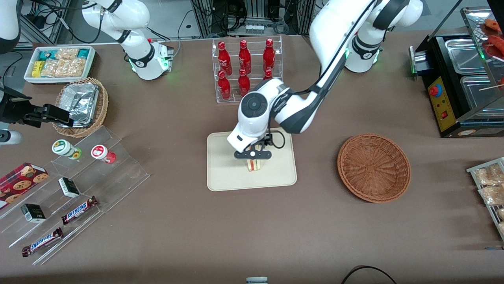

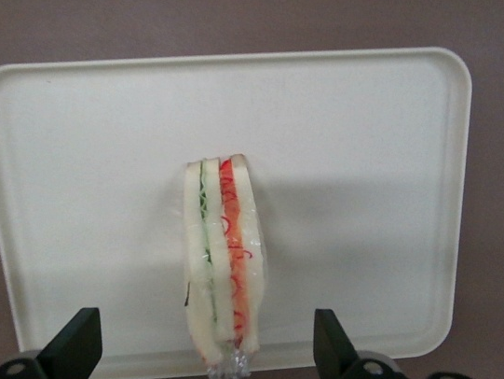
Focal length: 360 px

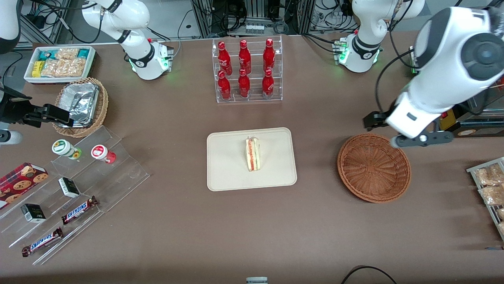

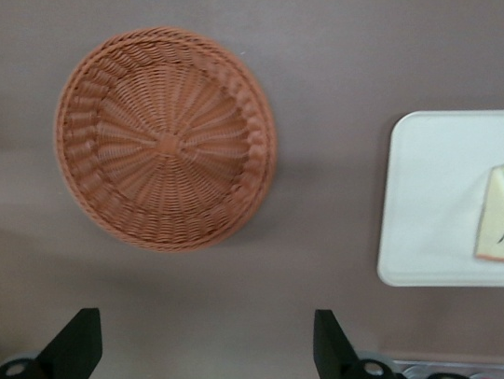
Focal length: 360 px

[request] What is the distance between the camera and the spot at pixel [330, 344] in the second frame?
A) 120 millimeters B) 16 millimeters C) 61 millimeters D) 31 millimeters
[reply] A
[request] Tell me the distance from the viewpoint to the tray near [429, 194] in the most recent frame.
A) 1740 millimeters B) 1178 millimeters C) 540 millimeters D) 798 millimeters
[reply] C
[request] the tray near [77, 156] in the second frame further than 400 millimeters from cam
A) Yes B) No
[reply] B
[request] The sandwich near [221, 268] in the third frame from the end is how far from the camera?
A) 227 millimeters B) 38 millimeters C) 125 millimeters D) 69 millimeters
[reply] A
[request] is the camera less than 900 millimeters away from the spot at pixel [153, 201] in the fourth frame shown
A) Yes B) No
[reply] A
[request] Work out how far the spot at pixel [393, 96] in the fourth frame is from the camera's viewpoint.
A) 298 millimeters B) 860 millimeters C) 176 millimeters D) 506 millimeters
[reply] D
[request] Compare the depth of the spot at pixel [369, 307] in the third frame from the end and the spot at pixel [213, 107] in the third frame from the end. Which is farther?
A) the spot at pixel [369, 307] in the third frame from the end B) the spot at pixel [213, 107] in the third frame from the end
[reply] A
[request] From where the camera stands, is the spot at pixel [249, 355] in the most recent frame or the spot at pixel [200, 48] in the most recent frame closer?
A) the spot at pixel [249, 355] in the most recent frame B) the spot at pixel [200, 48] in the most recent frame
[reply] B
